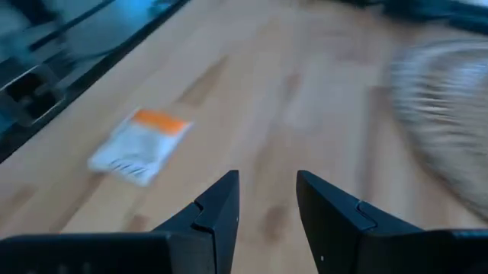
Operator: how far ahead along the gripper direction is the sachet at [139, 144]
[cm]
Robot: 13
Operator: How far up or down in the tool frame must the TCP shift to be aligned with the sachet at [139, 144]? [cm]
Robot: 4 down
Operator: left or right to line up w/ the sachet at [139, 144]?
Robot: left
